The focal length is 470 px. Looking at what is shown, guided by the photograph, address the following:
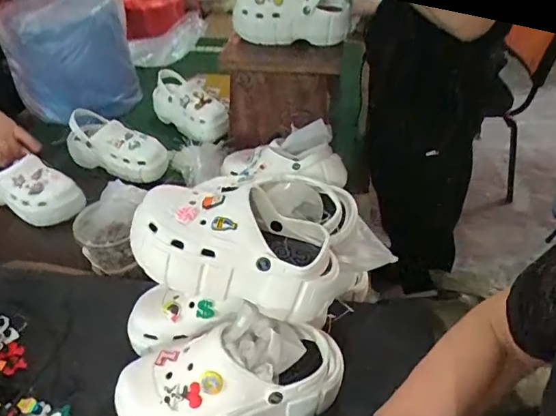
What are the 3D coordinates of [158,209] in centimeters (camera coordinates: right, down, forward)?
(-13.9, 0.1, 55.1)

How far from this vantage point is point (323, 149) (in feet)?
3.21

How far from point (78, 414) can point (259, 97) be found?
73.2cm

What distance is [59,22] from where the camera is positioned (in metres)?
1.22

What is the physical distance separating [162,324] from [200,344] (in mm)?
78

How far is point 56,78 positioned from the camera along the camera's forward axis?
4.264ft

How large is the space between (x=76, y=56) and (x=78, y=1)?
0.15 m

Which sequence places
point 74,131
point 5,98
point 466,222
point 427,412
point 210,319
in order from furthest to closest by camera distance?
point 466,222 > point 5,98 > point 74,131 > point 210,319 > point 427,412

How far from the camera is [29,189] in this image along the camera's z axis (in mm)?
1008

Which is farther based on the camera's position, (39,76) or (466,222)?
(466,222)

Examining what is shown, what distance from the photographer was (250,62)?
108.6 cm

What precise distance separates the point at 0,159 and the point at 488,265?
6.060 ft

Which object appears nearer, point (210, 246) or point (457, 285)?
point (210, 246)

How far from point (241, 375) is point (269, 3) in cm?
89.1

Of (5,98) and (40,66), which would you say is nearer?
(40,66)

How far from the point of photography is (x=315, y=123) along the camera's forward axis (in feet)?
3.34

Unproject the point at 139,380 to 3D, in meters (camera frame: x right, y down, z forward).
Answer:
(-0.157, 0.196, 0.536)

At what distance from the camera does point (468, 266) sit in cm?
205.1

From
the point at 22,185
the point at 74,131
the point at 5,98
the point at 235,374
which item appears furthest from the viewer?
the point at 5,98

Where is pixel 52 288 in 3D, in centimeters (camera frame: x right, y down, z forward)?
(-36.5, 13.0, 76.8)

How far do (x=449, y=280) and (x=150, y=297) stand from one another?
0.76 meters

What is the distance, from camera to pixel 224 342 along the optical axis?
0.52m

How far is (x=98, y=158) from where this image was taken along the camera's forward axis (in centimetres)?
116.2
